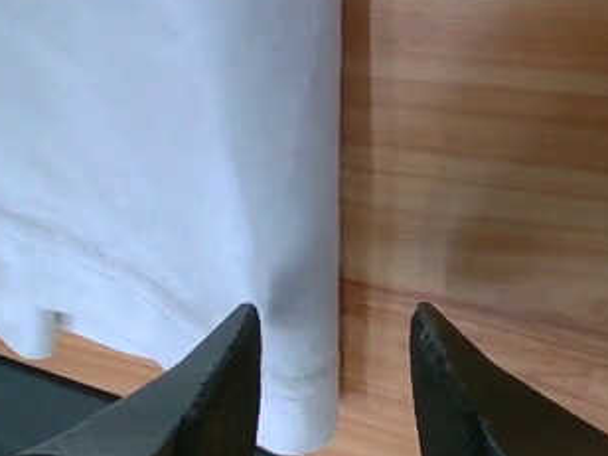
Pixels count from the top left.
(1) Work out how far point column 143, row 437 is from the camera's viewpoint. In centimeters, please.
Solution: roughly 8.5 cm
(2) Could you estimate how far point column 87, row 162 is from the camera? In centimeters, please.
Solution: roughly 17.8 cm
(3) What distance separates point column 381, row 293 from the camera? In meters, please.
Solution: roughly 0.161 m
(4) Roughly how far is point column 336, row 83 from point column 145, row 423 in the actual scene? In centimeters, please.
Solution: roughly 7.0 cm
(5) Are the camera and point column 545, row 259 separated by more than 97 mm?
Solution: yes
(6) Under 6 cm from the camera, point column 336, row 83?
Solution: no
